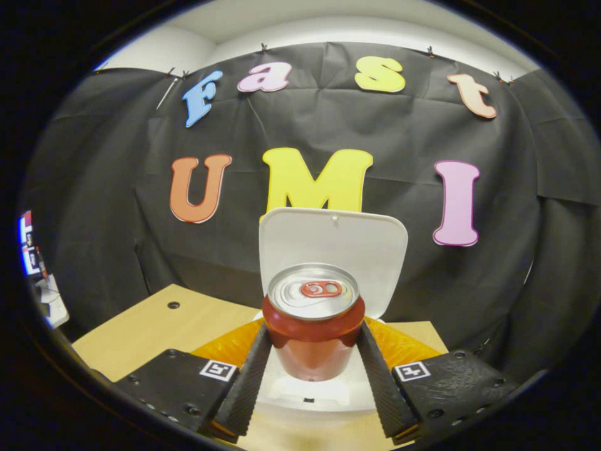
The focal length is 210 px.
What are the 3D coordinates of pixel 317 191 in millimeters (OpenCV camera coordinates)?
(50, -117, 604)

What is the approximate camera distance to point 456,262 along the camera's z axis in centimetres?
48.9

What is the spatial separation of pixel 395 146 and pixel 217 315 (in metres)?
0.904

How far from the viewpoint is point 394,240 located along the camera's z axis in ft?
0.729

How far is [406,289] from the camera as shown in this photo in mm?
555

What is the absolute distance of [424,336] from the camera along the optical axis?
0.484 metres

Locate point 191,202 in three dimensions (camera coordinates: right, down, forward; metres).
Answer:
(-0.446, -0.108, 0.726)

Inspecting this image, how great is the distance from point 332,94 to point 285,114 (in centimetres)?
18.8

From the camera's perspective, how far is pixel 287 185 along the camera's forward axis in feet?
2.056

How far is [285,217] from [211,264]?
61.8 centimetres

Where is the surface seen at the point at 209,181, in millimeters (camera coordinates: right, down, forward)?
(-356, -195, 703)

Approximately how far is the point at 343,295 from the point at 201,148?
846mm

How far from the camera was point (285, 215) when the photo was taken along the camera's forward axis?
24.5 centimetres

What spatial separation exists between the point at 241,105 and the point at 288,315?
855 mm

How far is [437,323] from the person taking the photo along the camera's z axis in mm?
535

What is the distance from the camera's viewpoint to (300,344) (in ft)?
0.306

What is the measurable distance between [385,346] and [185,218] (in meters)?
0.846

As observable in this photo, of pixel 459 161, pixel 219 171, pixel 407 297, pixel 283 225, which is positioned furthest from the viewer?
pixel 219 171

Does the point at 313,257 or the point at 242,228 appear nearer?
the point at 313,257

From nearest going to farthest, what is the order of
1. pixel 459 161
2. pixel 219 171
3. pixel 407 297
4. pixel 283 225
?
pixel 283 225, pixel 459 161, pixel 407 297, pixel 219 171

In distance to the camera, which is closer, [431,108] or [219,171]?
[431,108]

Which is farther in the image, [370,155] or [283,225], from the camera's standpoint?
[370,155]

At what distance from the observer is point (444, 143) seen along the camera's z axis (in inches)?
18.26
